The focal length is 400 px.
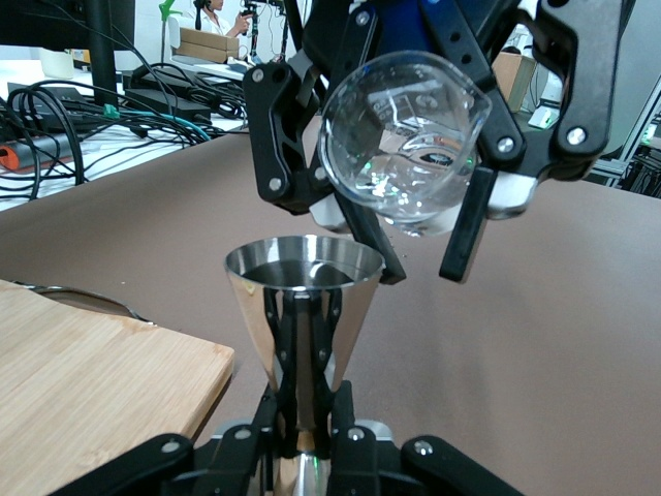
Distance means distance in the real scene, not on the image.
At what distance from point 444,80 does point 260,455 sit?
13.6cm

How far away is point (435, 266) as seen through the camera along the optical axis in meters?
0.462

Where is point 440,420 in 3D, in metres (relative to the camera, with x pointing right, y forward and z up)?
(0.070, 0.264, -0.111)

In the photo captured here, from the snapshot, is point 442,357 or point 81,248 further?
point 81,248

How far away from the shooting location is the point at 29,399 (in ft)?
0.665

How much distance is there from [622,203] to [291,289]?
1.119 meters

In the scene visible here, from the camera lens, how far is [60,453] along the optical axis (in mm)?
182

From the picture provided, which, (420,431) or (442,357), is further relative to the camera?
(442,357)

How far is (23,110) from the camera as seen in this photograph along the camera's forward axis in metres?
0.513

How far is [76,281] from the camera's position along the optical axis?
1.037 ft

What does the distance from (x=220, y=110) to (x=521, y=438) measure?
3.026ft

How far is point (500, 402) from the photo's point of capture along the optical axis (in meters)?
0.288

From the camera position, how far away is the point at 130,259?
35.8 cm

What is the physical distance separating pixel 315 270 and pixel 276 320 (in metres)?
0.034

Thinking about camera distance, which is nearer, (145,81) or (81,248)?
(81,248)

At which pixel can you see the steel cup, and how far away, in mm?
(300, 300), 95 mm

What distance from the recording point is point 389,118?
0.155 metres

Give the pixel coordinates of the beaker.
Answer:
[404,140]

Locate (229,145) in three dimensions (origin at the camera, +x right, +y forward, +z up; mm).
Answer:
(-196, 751, 201)
